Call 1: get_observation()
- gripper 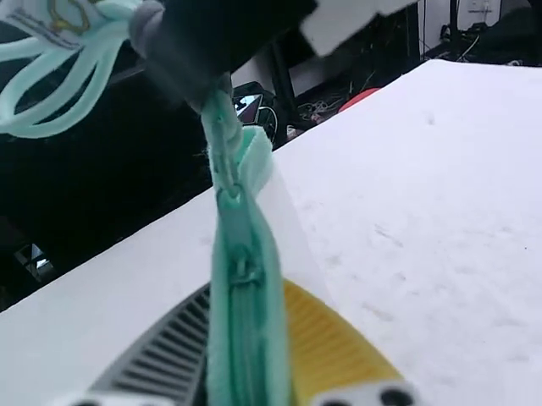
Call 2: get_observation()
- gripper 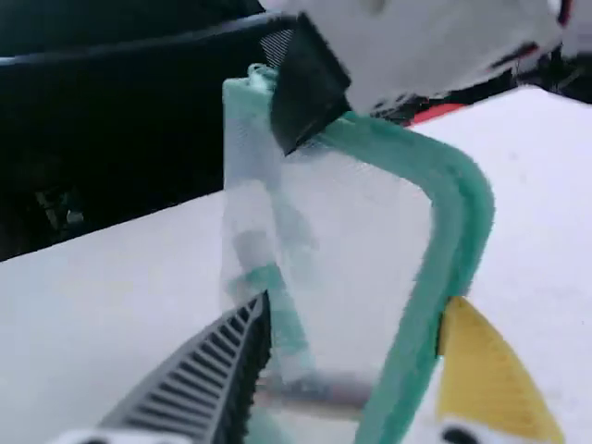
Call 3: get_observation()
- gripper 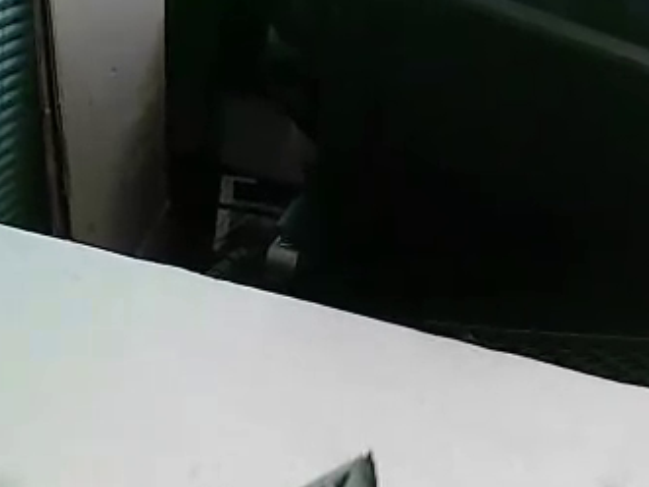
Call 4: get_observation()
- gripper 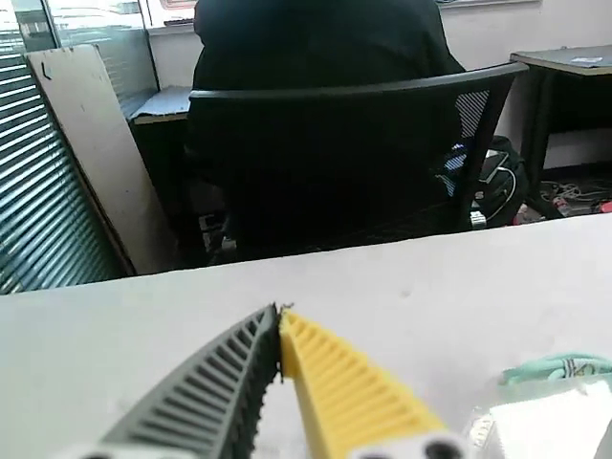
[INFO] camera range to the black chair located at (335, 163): 68.9 cm
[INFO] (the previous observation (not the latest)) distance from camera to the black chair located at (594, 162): 64.8 cm
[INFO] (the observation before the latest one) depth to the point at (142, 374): 45.0 cm
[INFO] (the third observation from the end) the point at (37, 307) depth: 41.9 cm
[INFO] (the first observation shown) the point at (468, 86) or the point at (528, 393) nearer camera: the point at (528, 393)
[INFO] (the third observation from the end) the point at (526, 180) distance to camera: 50.8 cm
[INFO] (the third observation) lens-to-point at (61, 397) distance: 42.5 cm
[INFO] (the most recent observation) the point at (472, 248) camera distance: 48.9 cm
